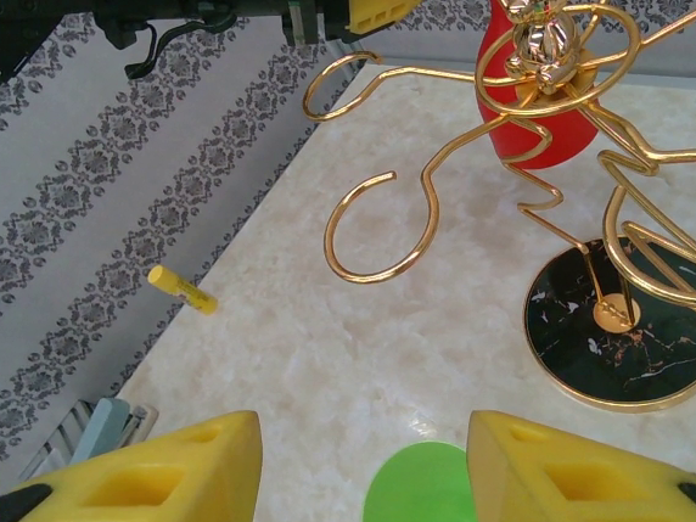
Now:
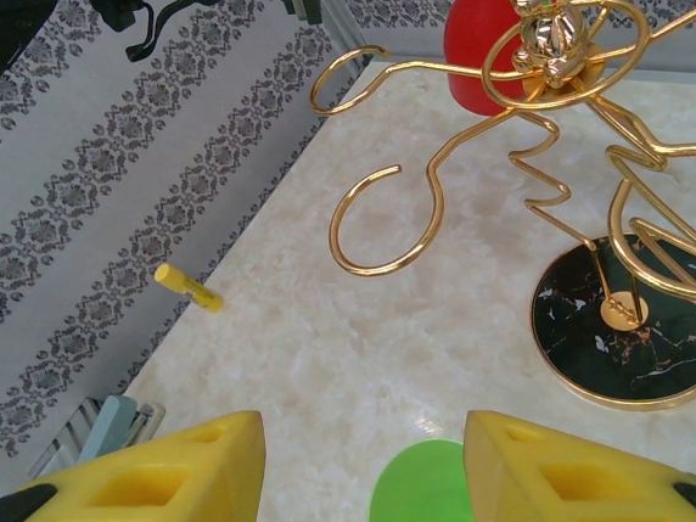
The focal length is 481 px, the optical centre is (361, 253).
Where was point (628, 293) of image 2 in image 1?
[620, 296]
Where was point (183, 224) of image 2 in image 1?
[176, 226]
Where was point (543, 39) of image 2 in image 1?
[535, 45]
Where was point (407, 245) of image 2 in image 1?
[402, 247]
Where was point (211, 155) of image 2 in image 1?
[205, 156]
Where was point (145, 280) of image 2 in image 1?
[138, 282]
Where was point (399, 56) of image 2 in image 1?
[394, 60]
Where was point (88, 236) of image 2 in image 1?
[81, 238]
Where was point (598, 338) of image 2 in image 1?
[591, 341]
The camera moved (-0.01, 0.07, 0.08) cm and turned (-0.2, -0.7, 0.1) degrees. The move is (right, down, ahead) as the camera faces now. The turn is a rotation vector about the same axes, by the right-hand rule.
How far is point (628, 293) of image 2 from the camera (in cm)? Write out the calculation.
Match in image 1: (620, 296)
Lens distortion: small
With the camera's turn undone = (620, 296) rotated by (0.2, 0.7, -0.1) degrees = (628, 294)
Shift in y = 294 − 293 = 1 px, too small to triangulate
Estimated depth ≈ 40.2 cm
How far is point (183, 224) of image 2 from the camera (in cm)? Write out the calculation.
Match in image 1: (176, 226)
Lens distortion: small
With the camera's turn undone = (176, 226) rotated by (0.2, 0.7, -0.1) degrees = (183, 225)
Shift in y = 225 − 224 = 1 px, too small to triangulate
Estimated depth ≈ 75.5 cm
